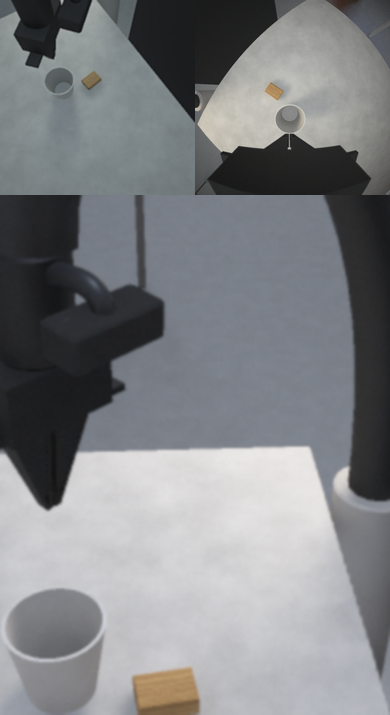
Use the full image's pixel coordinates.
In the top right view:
Find the distance between the block at pixel (273, 91) and the camera. Roughly is fine.
roughly 32 cm
How far away does the surface at (235, 99) sit from the point where this was shot? Roughly is fine.
roughly 33 cm
What's the distance between the cup at pixel (290, 119) and the surface at (236, 8)? Roughly is fine.
roughly 65 cm
Which sits in front relative to the camera, the surface at (268, 64) or the surface at (381, 148)?
the surface at (268, 64)
Measure the surface at (277, 134) to the surface at (235, 99), straight line. Roughly is fine.
roughly 20 cm
camera to the cup at pixel (290, 119) distance pls
Roughly is fine.
roughly 34 cm
